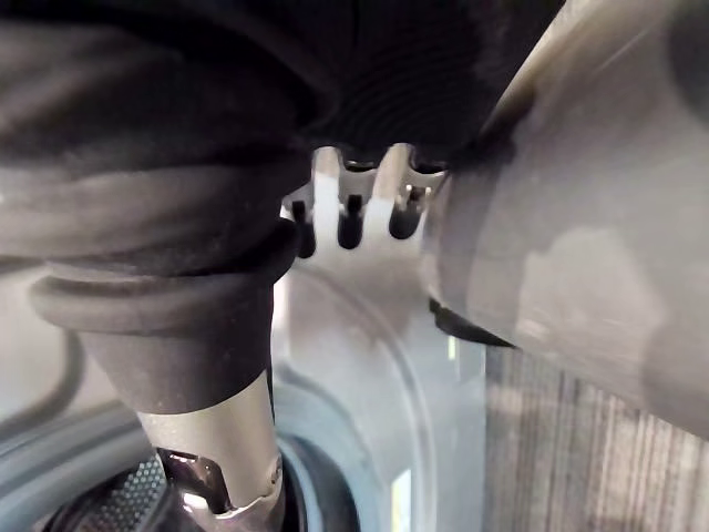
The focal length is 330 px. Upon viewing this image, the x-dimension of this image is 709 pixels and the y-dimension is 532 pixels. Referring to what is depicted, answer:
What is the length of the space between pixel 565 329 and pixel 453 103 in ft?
0.255

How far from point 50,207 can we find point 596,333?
0.121 meters

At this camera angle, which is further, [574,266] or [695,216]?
[574,266]

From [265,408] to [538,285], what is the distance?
9.0 cm

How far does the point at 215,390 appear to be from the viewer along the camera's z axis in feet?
0.240

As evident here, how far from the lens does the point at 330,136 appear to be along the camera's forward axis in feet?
0.228

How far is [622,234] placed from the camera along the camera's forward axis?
0.254 ft

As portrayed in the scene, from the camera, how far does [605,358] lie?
0.092m

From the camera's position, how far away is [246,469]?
0.086 metres

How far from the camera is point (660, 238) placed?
0.229ft

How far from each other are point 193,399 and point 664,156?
0.110 m

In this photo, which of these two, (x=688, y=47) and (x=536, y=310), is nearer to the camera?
(x=688, y=47)

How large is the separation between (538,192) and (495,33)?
0.061m

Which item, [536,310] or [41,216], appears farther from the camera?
[536,310]

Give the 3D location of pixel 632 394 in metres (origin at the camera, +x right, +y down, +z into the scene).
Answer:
(0.079, 0.031, 0.092)

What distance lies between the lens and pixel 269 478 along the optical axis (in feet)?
0.302

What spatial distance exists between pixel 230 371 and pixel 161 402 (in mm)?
15

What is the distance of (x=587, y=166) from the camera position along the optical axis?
3.27 inches

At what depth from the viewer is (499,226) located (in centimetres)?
11.6

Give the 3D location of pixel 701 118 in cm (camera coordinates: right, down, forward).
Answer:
(6.7, -3.0, 6.1)

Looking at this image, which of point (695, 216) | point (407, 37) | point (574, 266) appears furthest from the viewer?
point (574, 266)

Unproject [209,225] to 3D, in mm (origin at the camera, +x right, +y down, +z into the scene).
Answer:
(-22, -9, 54)

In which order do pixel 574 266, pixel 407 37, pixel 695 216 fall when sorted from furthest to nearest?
pixel 574 266 → pixel 695 216 → pixel 407 37
